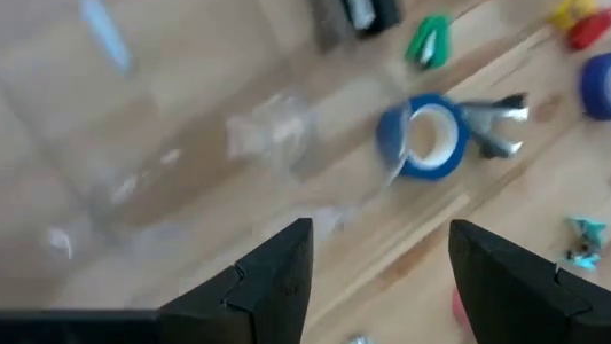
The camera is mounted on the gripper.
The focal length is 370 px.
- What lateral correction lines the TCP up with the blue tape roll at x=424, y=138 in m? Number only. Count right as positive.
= +0.046
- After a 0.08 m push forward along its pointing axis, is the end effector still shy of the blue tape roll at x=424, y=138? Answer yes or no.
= yes
